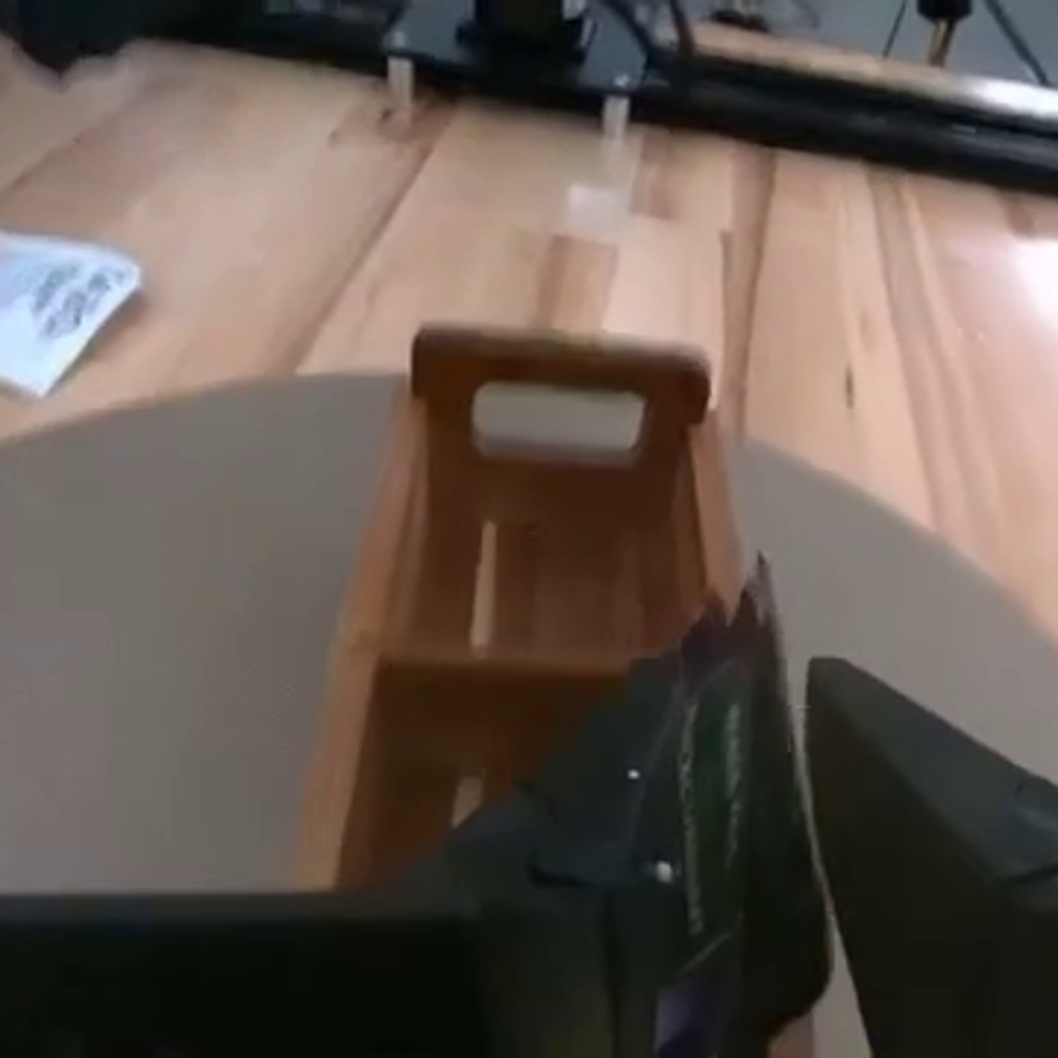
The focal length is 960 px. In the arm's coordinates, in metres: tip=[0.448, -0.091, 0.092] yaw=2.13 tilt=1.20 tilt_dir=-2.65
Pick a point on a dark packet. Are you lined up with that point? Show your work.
Dark packet: pixel (715, 809)
Going straight down, the gripper lands at: (631, 1033)
Error right in the image ≈ -0.006 m, ignoring height (the point only appears right of the landing spot because of the viewpoint)
Error up in the image ≈ -0.016 m, ignoring height (the point only appears above the landing spot because of the viewpoint)
Image right, in the arm's axes = (cos(yaw), sin(yaw)) = (cos(2.13), sin(2.13)) = (-0.531, 0.848)
Image up, in the arm's axes = (-sin(yaw), cos(yaw)) = (-0.848, -0.531)
Move = error right * image right + error up * image up = -0.006 * (-0.531, 0.848) + (-0.016) * (-0.848, -0.531) = (0.017, 0.003) m
Target = tip + move = (0.448, -0.091) + (0.017, 0.003) = (0.465, -0.088) m
Distance to move = sqrt(0.017^2 + 0.003^2) = 0.017 m
Lined up (within 0.02 m)? 0.017 < 0.02, so yes
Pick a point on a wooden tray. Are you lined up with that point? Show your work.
Wooden tray: pixel (518, 603)
Going straight down, the gripper lands at: (631, 1033)
Error right in the image ≈ -0.033 m
Error up in the image ≈ 0.095 m
Image right, in the arm's axes = (cos(yaw), sin(yaw)) = (cos(2.13), sin(2.13)) = (-0.531, 0.848)
Image up, in the arm's axes = (-sin(yaw), cos(yaw)) = (-0.848, -0.531)
Move = error right * image right + error up * image up = -0.033 * (-0.531, 0.848) + 0.095 * (-0.848, -0.531) = (-0.063, -0.078) m
Target = tip + move = (0.448, -0.091) + (-0.063, -0.078) = (0.385, -0.169) m
Distance to move = sqrt((-0.063)^2 + (-0.078)^2) = 0.100 m
Lined up (within 0.02 m)? 0.100 >= 0.02, so no
